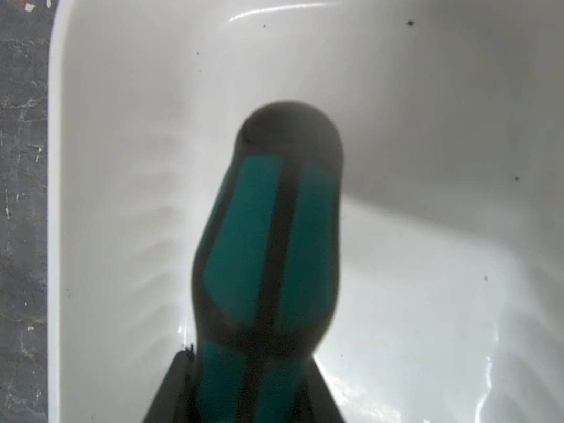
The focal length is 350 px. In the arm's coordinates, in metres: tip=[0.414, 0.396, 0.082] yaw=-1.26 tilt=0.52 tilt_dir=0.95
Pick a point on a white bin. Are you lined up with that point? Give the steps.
White bin: at (57, 124)
Where the gripper would land: (306, 281)
Gap right in the picture ~ -0.065 m
Gap up in the picture ~ 0.061 m
Picture right, in the arm's axes = (cos(yaw), sin(yaw)) = (cos(-1.26), sin(-1.26)) = (0.306, -0.952)
Picture up, in the arm's axes = (-sin(yaw), cos(yaw)) = (0.952, 0.306)
Move = gap right * picture right + gap up * picture up = -0.065 * (0.306, -0.952) + 0.061 * (0.952, 0.306) = (0.038, 0.081) m
Target = tip + move = (0.414, 0.396) + (0.038, 0.081) = (0.452, 0.477) m
Distance to move = sqrt(0.038**2 + 0.081**2) = 0.089 m
Lined up (within 0.02 m)? 0.089 >= 0.02, so no
